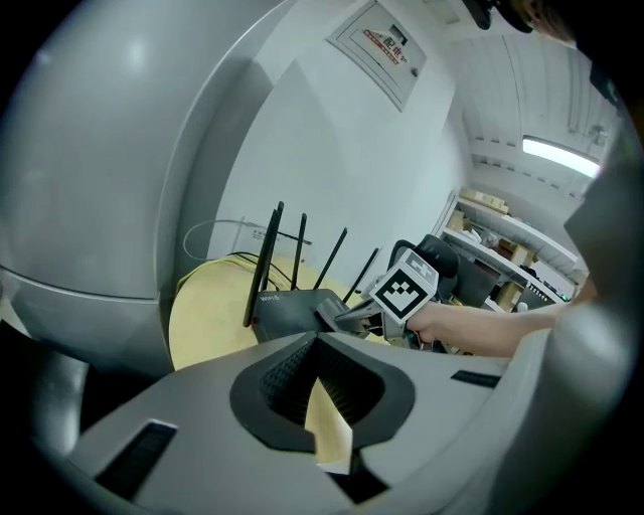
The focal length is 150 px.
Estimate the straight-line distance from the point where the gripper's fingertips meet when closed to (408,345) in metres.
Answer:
0.184

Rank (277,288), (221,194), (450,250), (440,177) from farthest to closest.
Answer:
(440,177) > (450,250) > (221,194) > (277,288)

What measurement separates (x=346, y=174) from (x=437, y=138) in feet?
2.681

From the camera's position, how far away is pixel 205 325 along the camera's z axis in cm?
21.0

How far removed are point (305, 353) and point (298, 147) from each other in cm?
59.3

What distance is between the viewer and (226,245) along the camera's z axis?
0.526 m

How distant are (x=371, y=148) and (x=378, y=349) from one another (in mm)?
768

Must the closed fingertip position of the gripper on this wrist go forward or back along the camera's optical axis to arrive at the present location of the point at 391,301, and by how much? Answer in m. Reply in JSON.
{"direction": "forward", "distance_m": 0.082}

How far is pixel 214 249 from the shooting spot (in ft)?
1.682

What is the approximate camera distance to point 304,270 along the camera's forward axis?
0.597 meters

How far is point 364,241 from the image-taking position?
0.846m

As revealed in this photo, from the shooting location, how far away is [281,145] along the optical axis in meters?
0.445

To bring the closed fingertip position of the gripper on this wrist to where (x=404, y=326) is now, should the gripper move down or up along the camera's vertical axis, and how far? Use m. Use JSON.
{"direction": "down", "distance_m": 0.048}

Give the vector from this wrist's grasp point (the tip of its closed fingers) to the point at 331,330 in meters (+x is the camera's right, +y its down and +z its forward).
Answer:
(0.016, 0.104, 0.184)

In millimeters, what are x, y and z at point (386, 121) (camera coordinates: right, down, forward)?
(315, -628, 542)

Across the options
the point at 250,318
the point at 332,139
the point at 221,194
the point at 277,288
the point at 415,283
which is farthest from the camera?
the point at 332,139

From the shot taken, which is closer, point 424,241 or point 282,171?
point 282,171

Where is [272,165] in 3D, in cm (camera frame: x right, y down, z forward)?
(-16.4, -30.8, 46.8)

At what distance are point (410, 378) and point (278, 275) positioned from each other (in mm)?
456

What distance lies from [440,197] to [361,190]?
1442 millimetres

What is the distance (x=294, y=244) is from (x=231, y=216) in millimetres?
265

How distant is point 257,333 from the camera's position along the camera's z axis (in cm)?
23.7

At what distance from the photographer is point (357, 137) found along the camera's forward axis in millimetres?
536

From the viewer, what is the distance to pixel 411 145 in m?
0.661

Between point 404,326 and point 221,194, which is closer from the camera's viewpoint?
point 404,326

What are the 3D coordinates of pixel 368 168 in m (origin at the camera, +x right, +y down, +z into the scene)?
(0.227, -0.400, 0.632)
